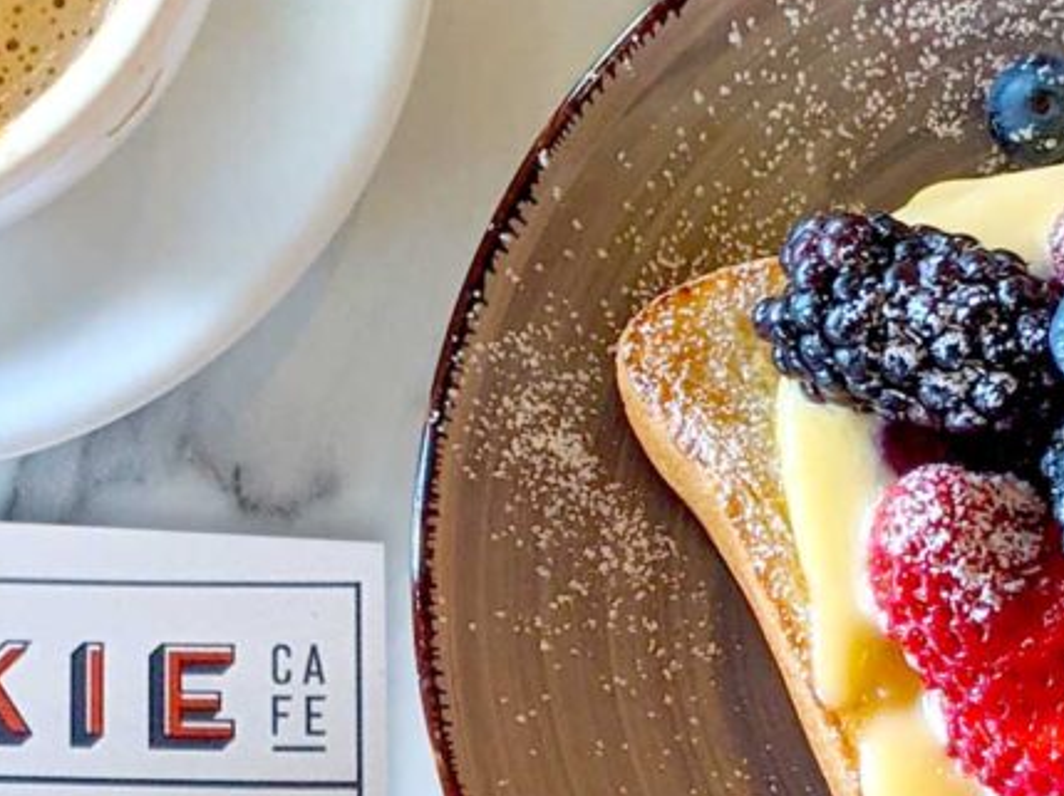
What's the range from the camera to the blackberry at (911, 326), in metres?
0.36 metres

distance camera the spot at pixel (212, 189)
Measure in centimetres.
39 centimetres

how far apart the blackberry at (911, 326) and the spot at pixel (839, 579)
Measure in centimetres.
4 centimetres

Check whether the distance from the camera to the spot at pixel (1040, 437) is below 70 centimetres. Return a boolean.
true

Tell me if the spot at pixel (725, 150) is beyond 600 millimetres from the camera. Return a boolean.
false

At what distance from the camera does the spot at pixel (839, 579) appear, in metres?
0.39 metres

